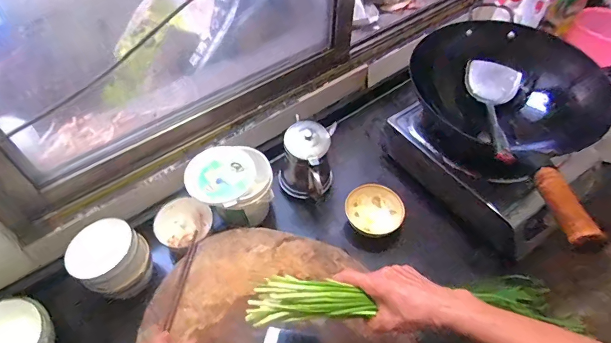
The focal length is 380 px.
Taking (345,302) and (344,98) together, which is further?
(344,98)

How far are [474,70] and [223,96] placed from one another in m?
0.54

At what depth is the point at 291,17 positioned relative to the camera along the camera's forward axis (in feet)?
3.49

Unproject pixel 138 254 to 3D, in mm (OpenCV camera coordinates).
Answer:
(-287, 142, 656)

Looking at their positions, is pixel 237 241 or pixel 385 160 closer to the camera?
pixel 237 241

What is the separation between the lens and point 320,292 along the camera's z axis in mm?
479

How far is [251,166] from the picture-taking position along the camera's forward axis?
28.36 inches

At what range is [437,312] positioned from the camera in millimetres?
439

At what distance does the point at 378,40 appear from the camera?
104.7cm

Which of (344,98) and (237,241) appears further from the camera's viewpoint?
(344,98)

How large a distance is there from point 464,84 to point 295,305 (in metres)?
0.60

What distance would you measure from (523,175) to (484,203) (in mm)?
82

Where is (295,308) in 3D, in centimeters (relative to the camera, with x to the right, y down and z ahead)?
(-1.2, 16.7, 46.5)

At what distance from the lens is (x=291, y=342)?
57.0 centimetres

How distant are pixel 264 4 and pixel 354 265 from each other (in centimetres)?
71.0

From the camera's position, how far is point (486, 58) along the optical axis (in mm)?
823

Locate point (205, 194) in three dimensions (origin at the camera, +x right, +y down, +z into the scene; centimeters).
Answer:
(-17.7, 4.0, 67.6)

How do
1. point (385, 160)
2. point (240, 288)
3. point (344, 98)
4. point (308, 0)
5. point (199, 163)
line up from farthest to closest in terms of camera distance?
point (308, 0)
point (344, 98)
point (385, 160)
point (199, 163)
point (240, 288)

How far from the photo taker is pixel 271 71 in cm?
82.5

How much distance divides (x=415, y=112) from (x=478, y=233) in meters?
0.28

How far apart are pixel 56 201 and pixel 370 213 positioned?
0.59 m

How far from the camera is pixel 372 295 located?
1.585 ft

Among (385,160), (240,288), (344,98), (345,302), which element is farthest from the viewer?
(344,98)
